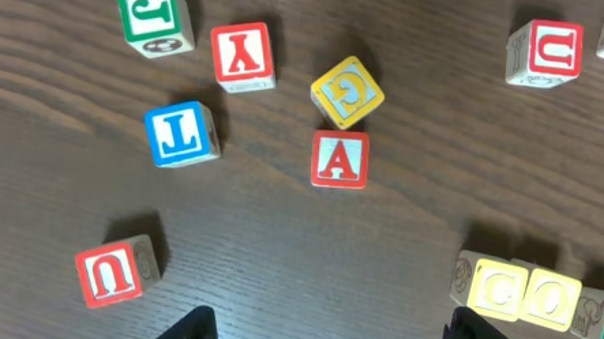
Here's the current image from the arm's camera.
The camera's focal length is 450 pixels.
The red-lettered cube at pixel column 242, row 44: how wide?
[A] 3cm
[B] 1cm
[A]

Quick one: is the yellow-topped cube at pixel column 345, row 91 under 1.6cm wide?
[A] No
[B] Yes
[A]

What's the z-distance of the yellow-topped cube at pixel column 345, row 91 from the camera?
[A] 24cm
[B] 35cm
[A]

The pale yellow cube at pixel column 499, row 279 to the red-lettered cube at pixel column 242, row 44, how far?
[A] 3cm
[B] 10cm
[C] 6cm
[D] 19cm
[D]

